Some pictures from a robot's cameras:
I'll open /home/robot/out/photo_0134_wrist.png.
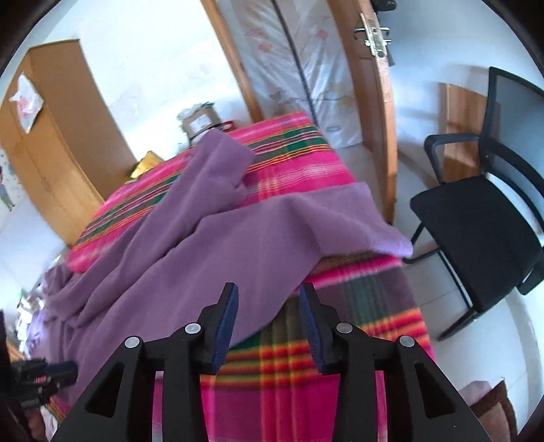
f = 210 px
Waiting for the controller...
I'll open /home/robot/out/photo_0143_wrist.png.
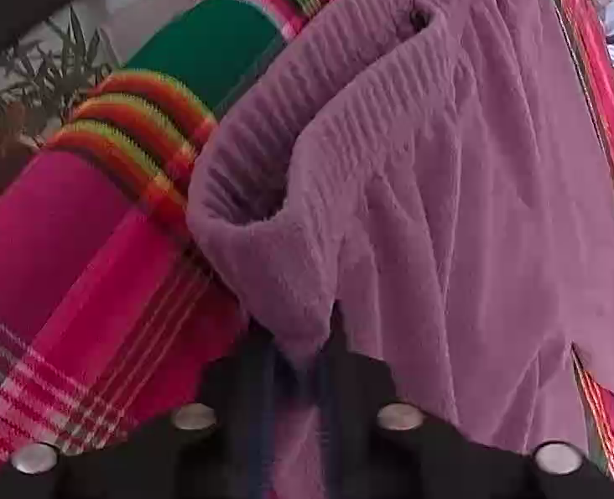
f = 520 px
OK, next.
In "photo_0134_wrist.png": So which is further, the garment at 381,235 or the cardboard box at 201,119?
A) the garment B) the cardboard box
B
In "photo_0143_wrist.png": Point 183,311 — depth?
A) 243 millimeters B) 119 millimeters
B
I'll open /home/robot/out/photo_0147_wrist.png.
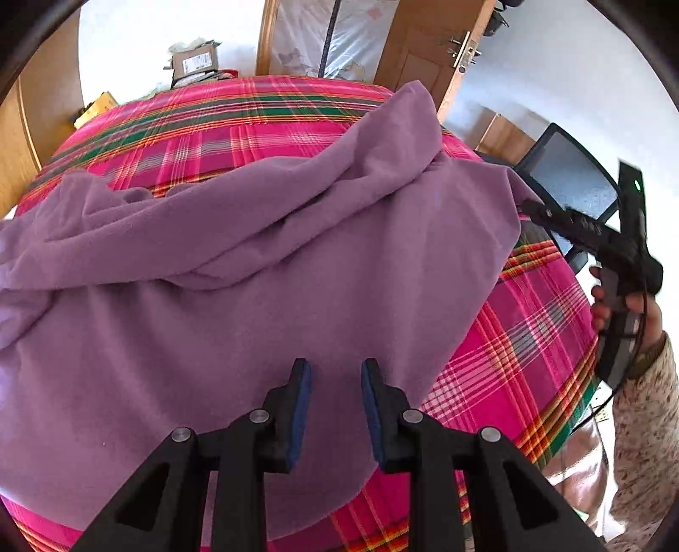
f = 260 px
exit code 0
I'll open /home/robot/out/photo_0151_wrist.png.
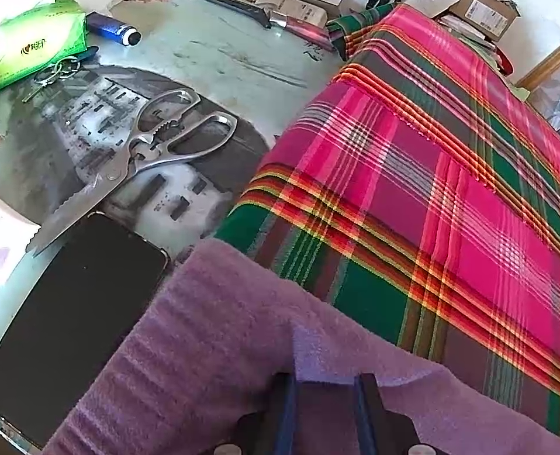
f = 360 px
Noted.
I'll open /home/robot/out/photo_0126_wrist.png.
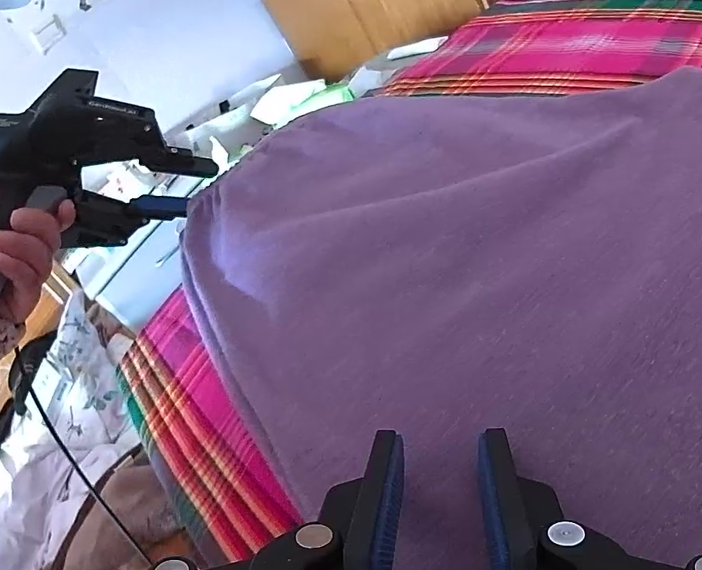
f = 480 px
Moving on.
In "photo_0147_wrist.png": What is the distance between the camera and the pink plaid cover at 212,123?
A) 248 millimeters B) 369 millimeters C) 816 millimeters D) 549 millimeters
A
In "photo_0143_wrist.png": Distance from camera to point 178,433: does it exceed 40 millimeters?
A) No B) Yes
B
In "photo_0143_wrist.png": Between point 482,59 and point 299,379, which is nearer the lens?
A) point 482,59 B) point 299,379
B
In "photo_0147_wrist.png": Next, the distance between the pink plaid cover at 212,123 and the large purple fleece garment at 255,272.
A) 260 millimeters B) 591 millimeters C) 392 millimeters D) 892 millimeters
A
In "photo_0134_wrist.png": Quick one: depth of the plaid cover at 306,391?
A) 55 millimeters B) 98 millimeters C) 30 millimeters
B
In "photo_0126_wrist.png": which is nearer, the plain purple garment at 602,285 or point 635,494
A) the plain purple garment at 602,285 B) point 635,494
B
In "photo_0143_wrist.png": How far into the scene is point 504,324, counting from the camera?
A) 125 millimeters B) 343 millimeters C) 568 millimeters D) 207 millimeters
D
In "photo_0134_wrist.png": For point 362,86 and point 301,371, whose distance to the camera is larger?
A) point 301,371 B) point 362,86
B
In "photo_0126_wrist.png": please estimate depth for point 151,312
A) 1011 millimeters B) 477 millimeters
A
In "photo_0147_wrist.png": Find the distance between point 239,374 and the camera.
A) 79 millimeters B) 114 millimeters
B
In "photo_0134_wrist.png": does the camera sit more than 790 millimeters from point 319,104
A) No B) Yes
B
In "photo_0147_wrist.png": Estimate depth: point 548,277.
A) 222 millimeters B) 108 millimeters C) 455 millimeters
A
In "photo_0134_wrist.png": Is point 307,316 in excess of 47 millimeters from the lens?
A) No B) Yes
B
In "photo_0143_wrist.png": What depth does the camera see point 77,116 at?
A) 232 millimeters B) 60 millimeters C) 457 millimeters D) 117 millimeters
D
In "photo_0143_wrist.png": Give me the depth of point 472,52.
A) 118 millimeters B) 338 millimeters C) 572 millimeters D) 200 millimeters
D
